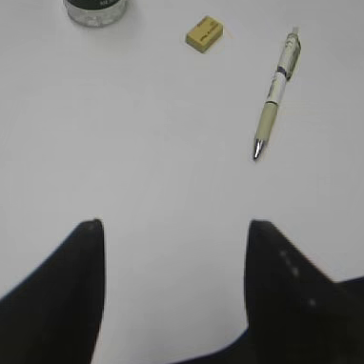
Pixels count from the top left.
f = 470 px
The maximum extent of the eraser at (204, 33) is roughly 4 cm.
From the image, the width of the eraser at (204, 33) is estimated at 2 cm.
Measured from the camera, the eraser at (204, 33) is 43 cm away.
